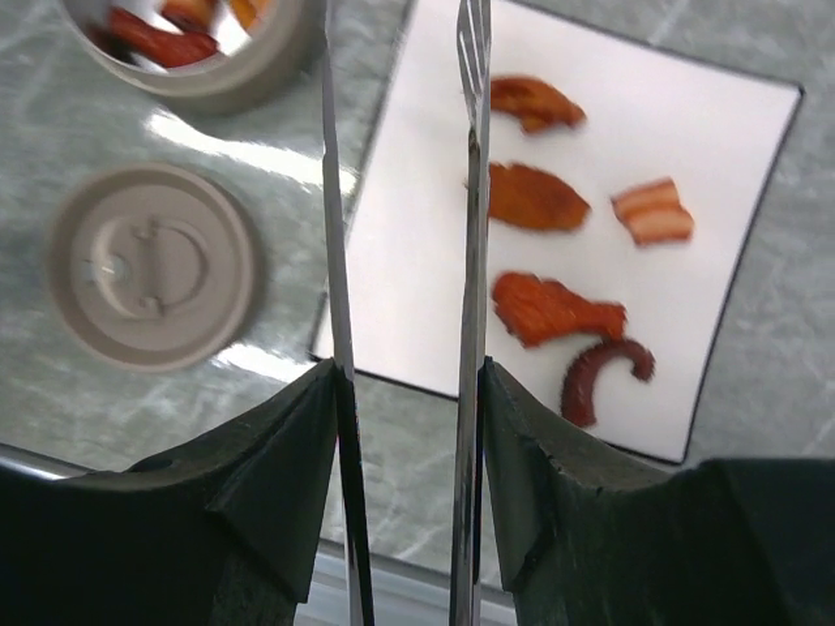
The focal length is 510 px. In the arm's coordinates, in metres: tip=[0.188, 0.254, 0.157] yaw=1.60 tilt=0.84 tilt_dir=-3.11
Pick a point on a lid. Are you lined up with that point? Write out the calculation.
Lid: at (151, 248)
Spot straight below the gripper: (422, 334)
Gap right in the image ≈ -0.146 m
Gap up in the image ≈ 0.047 m
Image right, in the arm's axes = (cos(yaw), sin(yaw)) = (cos(1.60), sin(1.60)) = (-0.029, 1.000)
Image up, in the arm's axes = (-sin(yaw), cos(yaw)) = (-1.000, -0.029)
Move = gap right × image right + gap up × image up = -0.146 × (-0.029, 1.000) + 0.047 × (-1.000, -0.029) = (-0.043, -0.147) m
Target = tip + move = (0.188, 0.254) + (-0.043, -0.147) = (0.145, 0.107) m
Length of the move = √((-0.043)² + (-0.147)²) = 0.153 m
Lined up (within 0.02 m)? 0.153 ≥ 0.02, so no
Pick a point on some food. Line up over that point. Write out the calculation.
Food: at (540, 312)
Spot straight below the gripper: (422, 334)
Gap right in the image ≈ 0.061 m
Gap up in the image ≈ 0.012 m
Image right, in the arm's axes = (cos(yaw), sin(yaw)) = (cos(1.60), sin(1.60)) = (-0.029, 1.000)
Image up, in the arm's axes = (-sin(yaw), cos(yaw)) = (-1.000, -0.029)
Move = gap right × image right + gap up × image up = 0.061 × (-0.029, 1.000) + 0.012 × (-1.000, -0.029) = (-0.014, 0.061) m
Target = tip + move = (0.188, 0.254) + (-0.014, 0.061) = (0.174, 0.315) m
Length of the move = √((-0.014)² + 0.061²) = 0.063 m
Lined up before moving (within 0.02 m)? 0.063 ≥ 0.02, so no
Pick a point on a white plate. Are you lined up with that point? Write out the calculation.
White plate: at (699, 124)
Spot straight below the gripper: (422, 334)
Gap right in the image ≈ 0.152 m
Gap up in the image ≈ 0.115 m
Image right, in the arm's axes = (cos(yaw), sin(yaw)) = (cos(1.60), sin(1.60)) = (-0.029, 1.000)
Image up, in the arm's axes = (-sin(yaw), cos(yaw)) = (-1.000, -0.029)
Move = gap right × image right + gap up × image up = 0.152 × (-0.029, 1.000) + 0.115 × (-1.000, -0.029) = (-0.119, 0.149) m
Target = tip + move = (0.188, 0.254) + (-0.119, 0.149) = (0.069, 0.403) m
Length of the move = √((-0.119)² + 0.149²) = 0.191 m
Lined up (within 0.02 m)? 0.191 ≥ 0.02, so no
